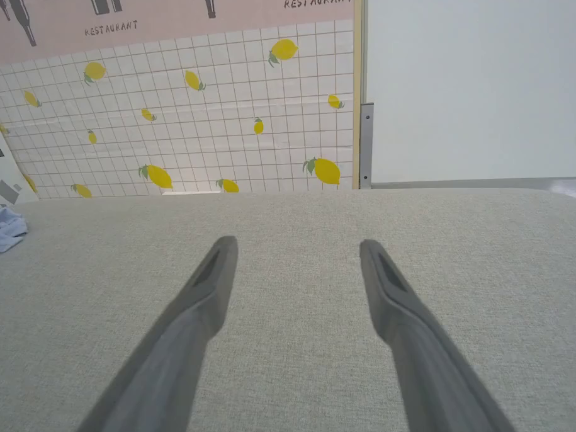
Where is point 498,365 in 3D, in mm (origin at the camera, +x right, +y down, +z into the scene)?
(153, 108, 221)

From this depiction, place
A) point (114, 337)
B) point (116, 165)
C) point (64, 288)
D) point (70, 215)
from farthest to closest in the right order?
point (116, 165) > point (70, 215) > point (64, 288) > point (114, 337)

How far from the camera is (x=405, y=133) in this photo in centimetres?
108.1

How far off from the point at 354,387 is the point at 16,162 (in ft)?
4.778

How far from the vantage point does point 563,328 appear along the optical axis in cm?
24.2

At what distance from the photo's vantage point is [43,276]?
1.153 ft

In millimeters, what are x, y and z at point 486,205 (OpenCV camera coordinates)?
(269, -14, 416)

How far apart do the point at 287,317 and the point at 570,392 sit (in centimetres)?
20.6

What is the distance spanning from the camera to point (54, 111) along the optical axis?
3.361ft

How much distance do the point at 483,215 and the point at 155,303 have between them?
0.395 metres

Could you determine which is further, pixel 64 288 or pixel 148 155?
pixel 148 155

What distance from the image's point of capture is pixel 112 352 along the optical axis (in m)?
0.256

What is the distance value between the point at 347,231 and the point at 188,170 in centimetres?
82.0

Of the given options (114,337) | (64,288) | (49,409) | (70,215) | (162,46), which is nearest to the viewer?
(49,409)

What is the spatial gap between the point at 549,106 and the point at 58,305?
134.0 cm

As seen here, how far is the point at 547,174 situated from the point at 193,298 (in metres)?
1.388

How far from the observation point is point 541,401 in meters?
0.199

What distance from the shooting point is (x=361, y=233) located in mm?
370

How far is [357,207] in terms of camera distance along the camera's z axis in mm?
436

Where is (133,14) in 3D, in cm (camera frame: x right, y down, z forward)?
(-42.7, -55.9, 84.5)

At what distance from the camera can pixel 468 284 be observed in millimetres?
286

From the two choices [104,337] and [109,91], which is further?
[109,91]

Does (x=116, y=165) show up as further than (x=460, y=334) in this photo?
Yes
